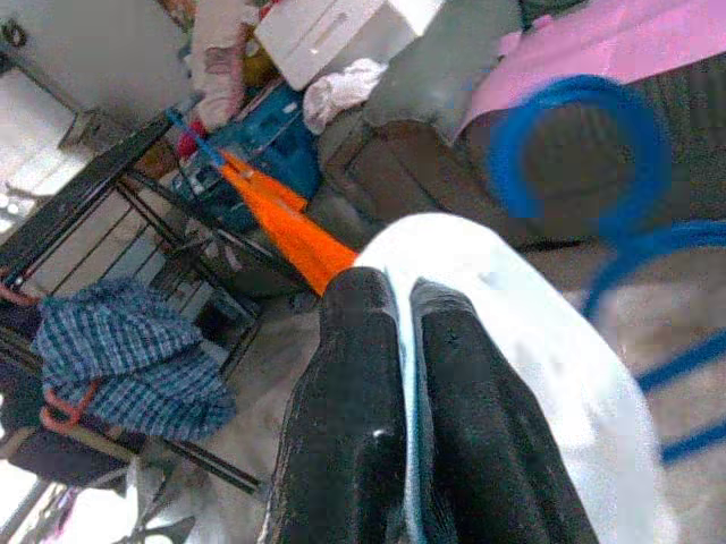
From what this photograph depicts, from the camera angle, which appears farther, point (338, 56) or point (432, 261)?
point (338, 56)

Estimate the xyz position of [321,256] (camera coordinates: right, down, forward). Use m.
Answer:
(-0.068, -0.022, 0.715)

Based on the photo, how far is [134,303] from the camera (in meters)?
0.765

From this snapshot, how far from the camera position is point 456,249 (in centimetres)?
11.8

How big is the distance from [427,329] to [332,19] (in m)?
1.079

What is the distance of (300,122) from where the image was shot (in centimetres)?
113.2

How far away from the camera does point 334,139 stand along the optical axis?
1034mm

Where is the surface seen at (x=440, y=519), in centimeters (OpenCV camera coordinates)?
(1.0, 3.4, 6.2)

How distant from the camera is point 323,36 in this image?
101.8 centimetres

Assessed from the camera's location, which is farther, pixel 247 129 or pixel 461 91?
pixel 247 129

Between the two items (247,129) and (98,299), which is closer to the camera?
(98,299)

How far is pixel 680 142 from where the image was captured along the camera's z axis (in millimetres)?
688

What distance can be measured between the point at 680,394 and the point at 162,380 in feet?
2.629

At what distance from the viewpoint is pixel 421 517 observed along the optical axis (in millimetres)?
64

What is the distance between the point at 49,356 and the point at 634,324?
0.941 meters

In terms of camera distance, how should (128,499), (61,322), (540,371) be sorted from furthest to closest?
(128,499)
(61,322)
(540,371)

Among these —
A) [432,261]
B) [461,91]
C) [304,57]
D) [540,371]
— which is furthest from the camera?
[304,57]

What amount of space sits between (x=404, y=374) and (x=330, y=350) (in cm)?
1.3

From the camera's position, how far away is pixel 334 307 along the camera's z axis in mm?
79

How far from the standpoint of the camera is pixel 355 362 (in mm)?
64

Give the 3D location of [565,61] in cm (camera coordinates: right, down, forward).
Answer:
(33.9, -35.5, 76.8)

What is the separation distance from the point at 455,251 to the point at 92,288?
79.0cm
